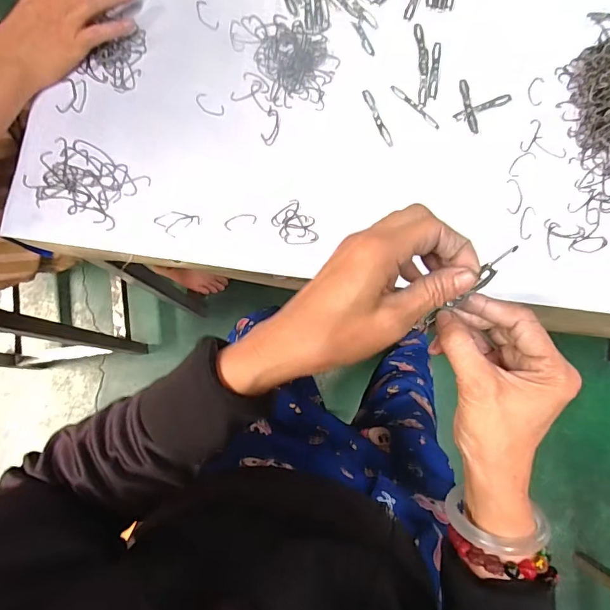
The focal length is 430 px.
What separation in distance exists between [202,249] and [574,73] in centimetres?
44.6

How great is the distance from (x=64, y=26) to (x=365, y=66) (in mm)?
315

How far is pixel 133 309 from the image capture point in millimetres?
1143

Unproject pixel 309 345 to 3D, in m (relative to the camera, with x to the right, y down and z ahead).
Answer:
(0.002, 0.021, 0.224)

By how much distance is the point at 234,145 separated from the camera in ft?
1.490

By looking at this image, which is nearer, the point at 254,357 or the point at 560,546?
the point at 254,357

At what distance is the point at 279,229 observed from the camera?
44.0 cm

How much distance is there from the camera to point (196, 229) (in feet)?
1.436

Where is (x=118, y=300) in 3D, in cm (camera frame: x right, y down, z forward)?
(-47.0, -1.2, 107.6)

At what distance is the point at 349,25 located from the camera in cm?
47.5

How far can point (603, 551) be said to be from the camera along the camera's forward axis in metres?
1.140

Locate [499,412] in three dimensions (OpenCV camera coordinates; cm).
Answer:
(11.5, 6.3, 25.1)

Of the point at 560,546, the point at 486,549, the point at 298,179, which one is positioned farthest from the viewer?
the point at 560,546

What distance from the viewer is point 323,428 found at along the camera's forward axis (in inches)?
20.10

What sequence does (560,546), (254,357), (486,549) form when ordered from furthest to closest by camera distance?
(560,546)
(486,549)
(254,357)

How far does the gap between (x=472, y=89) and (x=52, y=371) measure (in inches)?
49.09

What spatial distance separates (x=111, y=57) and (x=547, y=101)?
0.477 m

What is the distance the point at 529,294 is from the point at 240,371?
34.0cm

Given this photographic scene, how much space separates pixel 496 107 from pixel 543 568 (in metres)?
0.430

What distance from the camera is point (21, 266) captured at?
540mm

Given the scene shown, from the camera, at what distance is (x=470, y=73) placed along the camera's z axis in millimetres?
468

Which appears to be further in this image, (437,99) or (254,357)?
(437,99)

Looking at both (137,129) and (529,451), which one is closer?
(529,451)
